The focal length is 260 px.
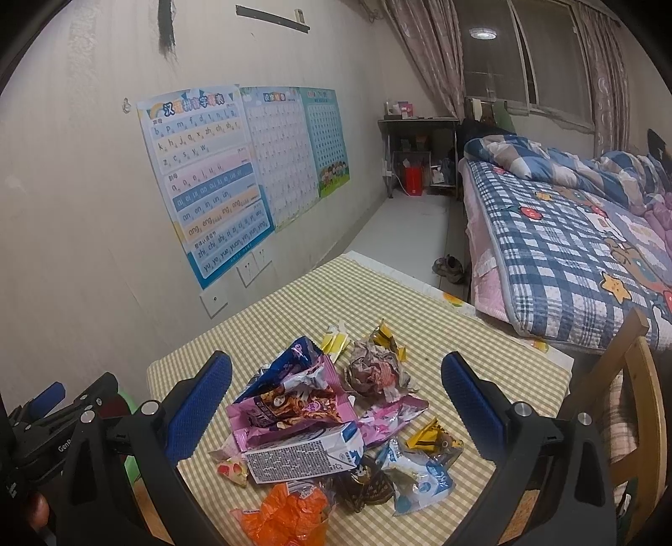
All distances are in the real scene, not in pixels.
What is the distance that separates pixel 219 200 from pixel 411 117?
2.074m

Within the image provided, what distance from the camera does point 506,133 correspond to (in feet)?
5.240

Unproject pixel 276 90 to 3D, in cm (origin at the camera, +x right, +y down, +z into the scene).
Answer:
(-24.5, -79.0, 81.8)

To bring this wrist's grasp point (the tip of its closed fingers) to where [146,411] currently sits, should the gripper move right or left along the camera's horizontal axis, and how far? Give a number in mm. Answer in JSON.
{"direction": "left", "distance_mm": 60}

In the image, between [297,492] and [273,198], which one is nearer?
[297,492]

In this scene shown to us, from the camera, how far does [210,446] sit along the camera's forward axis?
26.9cm

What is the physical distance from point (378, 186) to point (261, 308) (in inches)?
73.10

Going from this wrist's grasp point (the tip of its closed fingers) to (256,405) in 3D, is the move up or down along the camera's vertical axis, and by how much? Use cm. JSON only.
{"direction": "down", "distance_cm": 8.4}

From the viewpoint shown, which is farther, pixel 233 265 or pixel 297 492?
pixel 233 265

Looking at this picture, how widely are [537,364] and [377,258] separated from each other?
1.219m

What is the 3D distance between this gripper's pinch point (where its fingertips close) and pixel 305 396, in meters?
0.133

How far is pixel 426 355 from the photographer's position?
1.154 ft

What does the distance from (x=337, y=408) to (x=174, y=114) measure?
78.3cm

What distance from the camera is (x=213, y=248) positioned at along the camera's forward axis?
2.410ft

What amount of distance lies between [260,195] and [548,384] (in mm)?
975

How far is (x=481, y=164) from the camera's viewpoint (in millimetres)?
1156

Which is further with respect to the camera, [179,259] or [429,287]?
[179,259]

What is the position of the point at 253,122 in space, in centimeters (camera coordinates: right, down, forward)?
(-30.0, -57.8, 76.4)

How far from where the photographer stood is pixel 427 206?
2007 millimetres

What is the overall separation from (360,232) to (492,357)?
1492mm

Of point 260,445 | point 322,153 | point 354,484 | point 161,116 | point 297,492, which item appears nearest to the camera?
point 297,492

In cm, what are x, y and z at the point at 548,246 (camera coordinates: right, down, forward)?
(47.3, -8.3, 42.9)

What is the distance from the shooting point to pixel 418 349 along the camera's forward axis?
363 mm

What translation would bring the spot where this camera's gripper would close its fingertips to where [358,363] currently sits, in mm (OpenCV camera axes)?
(25, 58, 167)

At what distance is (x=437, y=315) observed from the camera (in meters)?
0.412

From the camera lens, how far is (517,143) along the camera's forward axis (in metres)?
1.025

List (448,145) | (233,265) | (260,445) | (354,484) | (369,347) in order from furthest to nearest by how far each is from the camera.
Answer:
(448,145) → (233,265) → (369,347) → (260,445) → (354,484)
